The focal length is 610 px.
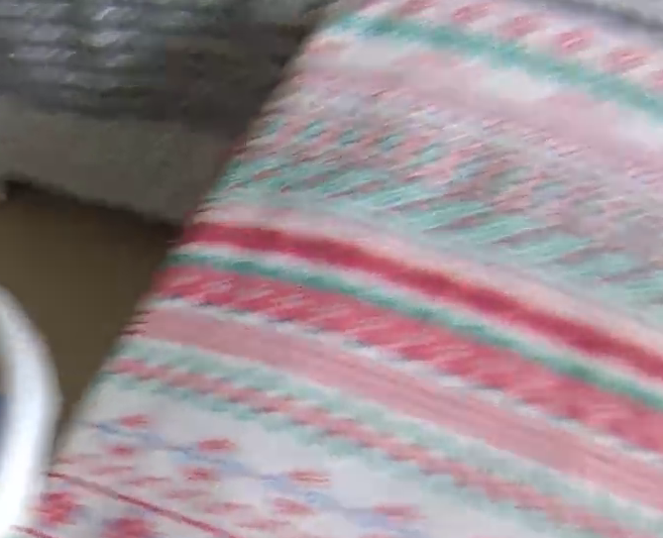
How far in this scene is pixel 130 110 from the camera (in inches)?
23.29

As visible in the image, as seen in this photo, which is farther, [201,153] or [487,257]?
[201,153]

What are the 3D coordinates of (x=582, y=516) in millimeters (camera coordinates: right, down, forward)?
(79, 69, 196)

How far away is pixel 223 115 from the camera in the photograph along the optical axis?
56.6cm

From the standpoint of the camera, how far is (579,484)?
20.2 centimetres

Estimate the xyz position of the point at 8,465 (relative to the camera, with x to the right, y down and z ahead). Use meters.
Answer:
(-0.105, 0.063, 0.206)

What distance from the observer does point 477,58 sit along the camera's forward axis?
331mm

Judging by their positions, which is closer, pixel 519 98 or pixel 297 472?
pixel 297 472

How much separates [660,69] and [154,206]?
0.488 meters

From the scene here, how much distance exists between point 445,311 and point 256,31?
1.078ft

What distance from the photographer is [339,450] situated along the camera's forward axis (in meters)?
0.205

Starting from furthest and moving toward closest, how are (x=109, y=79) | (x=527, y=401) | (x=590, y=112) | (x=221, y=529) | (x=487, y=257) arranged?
(x=109, y=79)
(x=590, y=112)
(x=487, y=257)
(x=527, y=401)
(x=221, y=529)

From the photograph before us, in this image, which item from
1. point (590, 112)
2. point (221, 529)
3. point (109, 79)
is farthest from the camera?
point (109, 79)

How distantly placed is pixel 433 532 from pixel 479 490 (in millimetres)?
20

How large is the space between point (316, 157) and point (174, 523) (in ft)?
0.517

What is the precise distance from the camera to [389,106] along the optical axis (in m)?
0.306

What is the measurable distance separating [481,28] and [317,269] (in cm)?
18.2

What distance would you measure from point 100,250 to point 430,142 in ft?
1.688

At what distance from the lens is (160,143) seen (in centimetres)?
61.1

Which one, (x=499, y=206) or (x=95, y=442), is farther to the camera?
(x=499, y=206)

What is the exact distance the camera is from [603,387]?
8.87 inches

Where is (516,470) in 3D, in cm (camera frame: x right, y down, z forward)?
(5.8, 5.7, 20.4)

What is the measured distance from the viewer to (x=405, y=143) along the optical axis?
0.955 feet
